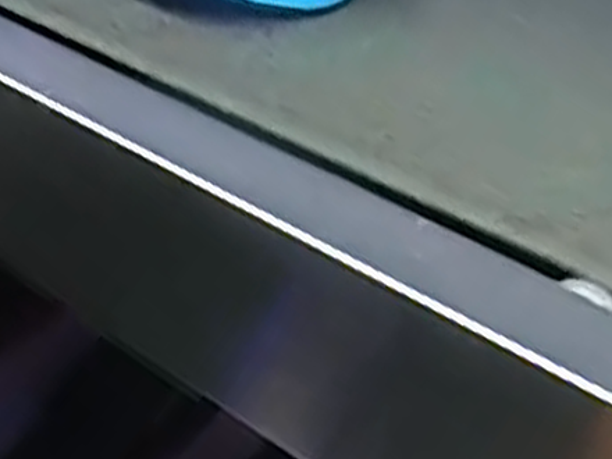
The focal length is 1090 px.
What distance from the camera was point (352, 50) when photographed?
523 millimetres

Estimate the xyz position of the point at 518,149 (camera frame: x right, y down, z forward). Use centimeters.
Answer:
(8.9, -3.3, 45.2)

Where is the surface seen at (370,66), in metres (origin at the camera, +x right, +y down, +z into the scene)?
(0.030, -0.077, 0.508)

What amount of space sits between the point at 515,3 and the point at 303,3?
0.136 metres

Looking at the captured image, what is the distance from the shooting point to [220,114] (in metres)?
0.452

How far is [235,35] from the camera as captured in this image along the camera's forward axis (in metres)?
0.523

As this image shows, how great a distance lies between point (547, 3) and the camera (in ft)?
1.991

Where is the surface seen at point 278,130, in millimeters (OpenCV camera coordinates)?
(-11, -41, 447)

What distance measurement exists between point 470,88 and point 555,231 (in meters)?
0.121

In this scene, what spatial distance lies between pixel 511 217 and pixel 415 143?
60 millimetres

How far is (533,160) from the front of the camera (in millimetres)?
445

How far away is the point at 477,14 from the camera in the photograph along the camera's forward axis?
58.6cm

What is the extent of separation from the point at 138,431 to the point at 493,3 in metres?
0.457

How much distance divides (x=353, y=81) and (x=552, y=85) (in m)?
0.096

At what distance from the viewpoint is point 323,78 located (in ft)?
1.611

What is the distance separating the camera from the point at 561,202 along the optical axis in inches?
16.42

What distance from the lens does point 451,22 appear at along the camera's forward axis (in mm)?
571
